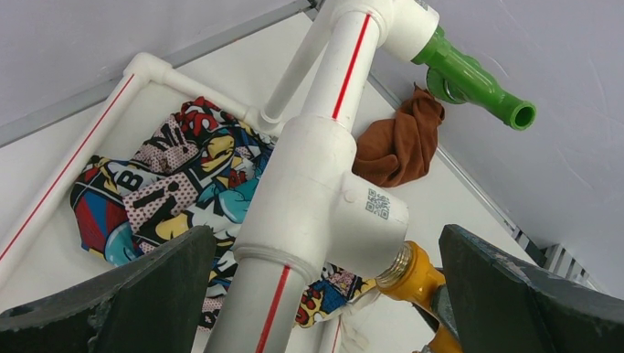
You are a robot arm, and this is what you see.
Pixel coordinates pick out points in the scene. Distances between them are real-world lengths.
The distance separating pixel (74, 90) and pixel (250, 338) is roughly 53.6 centimetres.
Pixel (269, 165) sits 14.8 centimetres from the camera.
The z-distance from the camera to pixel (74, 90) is 53.3 centimetres.
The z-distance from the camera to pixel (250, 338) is 11.4 centimetres.
